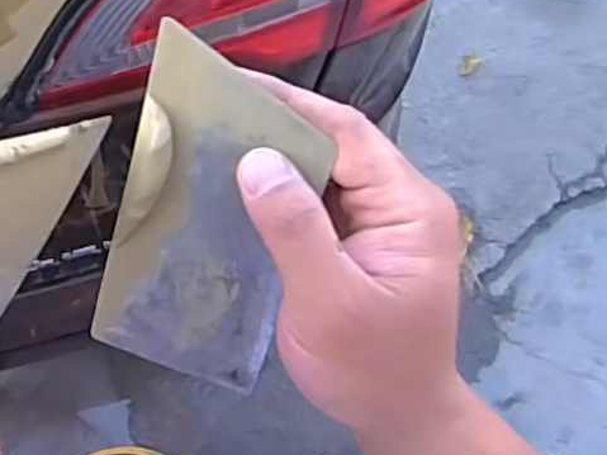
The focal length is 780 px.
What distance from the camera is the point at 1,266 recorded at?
0.287 meters

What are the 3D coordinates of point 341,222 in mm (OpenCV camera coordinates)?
(13, -2, 293)

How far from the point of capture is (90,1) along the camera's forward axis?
0.471 m

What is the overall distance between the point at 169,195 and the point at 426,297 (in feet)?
0.335

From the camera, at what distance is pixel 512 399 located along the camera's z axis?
1564 millimetres

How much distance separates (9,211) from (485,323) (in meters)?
1.432

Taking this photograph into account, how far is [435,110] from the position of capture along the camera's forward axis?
169.7 cm

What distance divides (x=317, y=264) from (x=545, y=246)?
1455 millimetres

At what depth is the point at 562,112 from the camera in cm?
176.3

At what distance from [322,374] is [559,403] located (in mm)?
1370

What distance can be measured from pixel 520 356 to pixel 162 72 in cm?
137.8

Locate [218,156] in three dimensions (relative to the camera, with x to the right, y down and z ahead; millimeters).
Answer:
(-32, -26, 284)

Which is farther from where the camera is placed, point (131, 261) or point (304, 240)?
point (131, 261)

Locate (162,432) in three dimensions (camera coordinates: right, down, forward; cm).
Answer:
(-26.5, 38.1, 143.2)

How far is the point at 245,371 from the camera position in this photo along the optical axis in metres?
0.328

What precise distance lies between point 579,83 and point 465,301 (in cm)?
55.8

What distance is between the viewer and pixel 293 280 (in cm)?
26.5

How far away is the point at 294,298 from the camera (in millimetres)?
266

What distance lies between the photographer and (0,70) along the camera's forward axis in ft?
1.637
